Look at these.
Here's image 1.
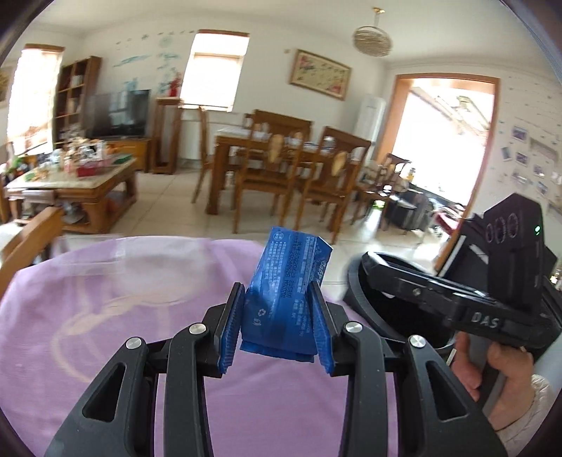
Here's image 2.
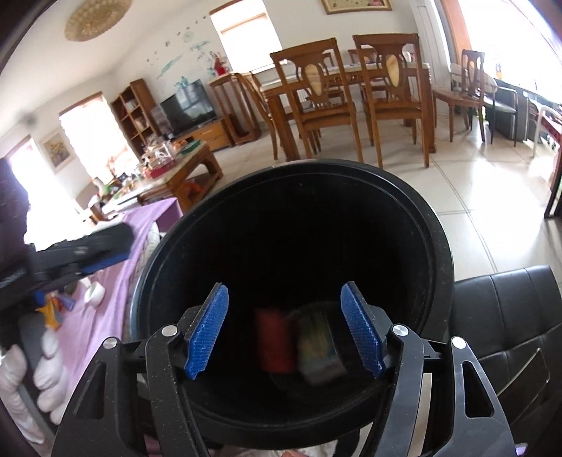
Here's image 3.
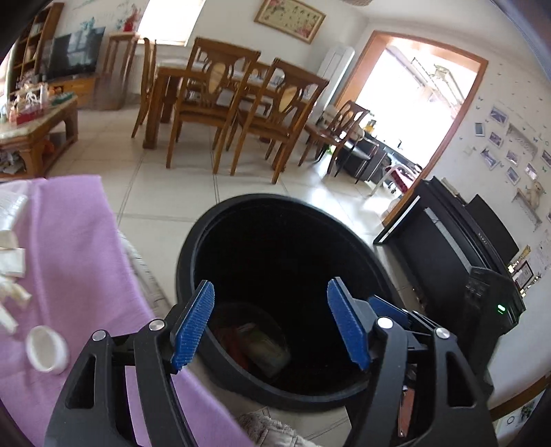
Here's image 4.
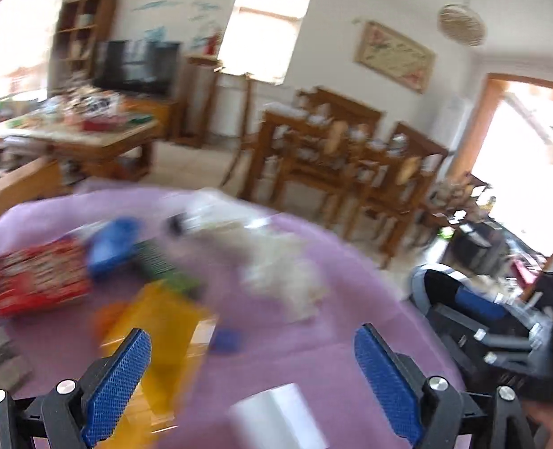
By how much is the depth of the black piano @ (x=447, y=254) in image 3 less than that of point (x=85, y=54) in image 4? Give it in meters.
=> 1.21 metres
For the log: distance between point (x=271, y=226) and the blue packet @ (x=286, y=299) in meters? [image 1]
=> around 2.05 metres
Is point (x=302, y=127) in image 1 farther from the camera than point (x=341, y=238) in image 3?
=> yes
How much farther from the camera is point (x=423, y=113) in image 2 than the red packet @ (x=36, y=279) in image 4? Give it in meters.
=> 1.02 metres
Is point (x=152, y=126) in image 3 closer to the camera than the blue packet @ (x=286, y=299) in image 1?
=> no
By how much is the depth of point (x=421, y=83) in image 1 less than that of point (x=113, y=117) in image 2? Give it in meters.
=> 0.46 metres
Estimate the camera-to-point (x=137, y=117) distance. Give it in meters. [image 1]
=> around 2.47 metres
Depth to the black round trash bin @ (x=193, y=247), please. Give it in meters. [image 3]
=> around 0.19 metres
